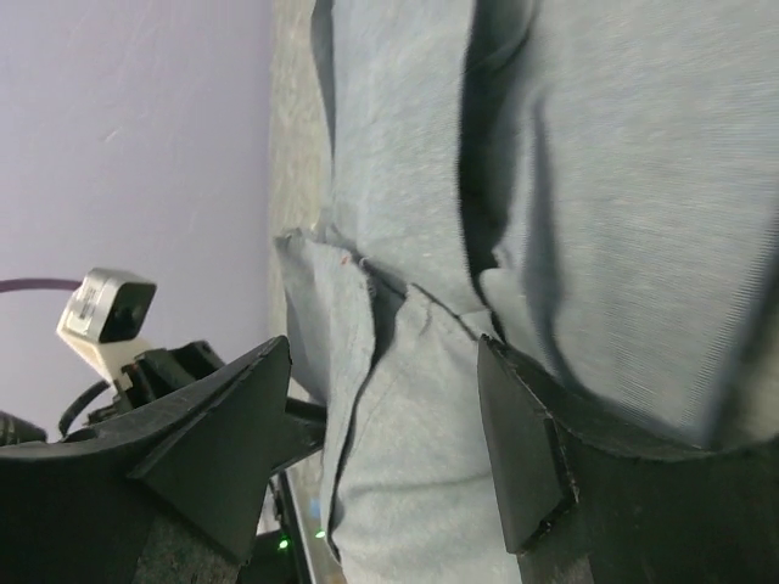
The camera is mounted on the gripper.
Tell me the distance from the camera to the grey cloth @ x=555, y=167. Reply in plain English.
From the viewpoint of this photo, the grey cloth @ x=555, y=167 is 0.122 m away.

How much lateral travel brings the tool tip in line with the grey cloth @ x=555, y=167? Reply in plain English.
The left/right displacement of the grey cloth @ x=555, y=167 relative to the tool tip is 0.045 m to the right.

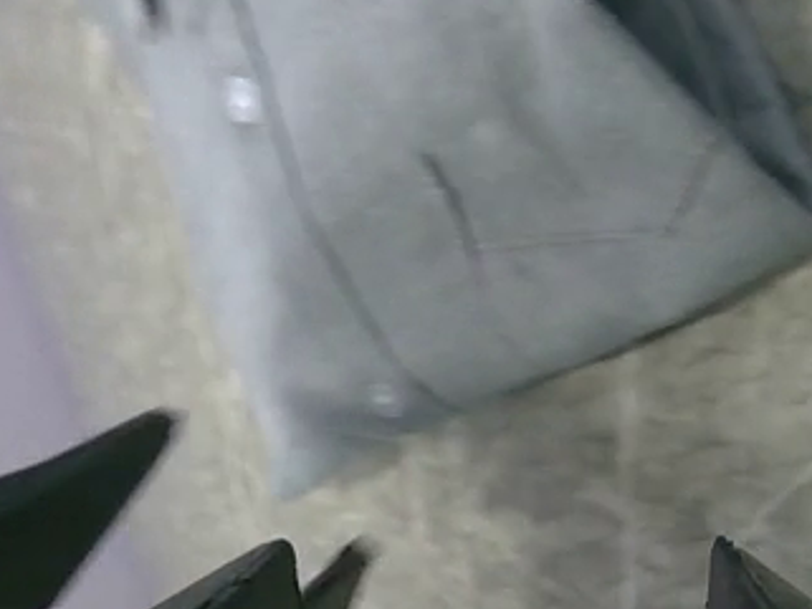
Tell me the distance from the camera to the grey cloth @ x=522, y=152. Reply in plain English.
From the viewpoint of this photo, the grey cloth @ x=522, y=152 is 0.195 m away.

